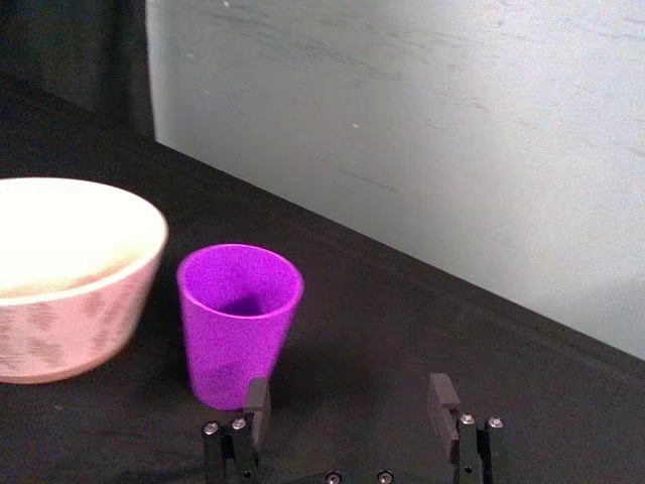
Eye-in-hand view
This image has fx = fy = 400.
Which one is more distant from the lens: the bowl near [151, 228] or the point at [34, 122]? The point at [34, 122].
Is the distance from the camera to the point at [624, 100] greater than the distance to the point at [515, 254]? Nope.
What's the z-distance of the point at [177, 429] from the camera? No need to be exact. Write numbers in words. Two hundred twenty-four millimetres.
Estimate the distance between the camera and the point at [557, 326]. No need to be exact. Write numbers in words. Three hundred eighty-two millimetres.
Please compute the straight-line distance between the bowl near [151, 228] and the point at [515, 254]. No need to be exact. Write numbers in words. Six hundred eight millimetres.
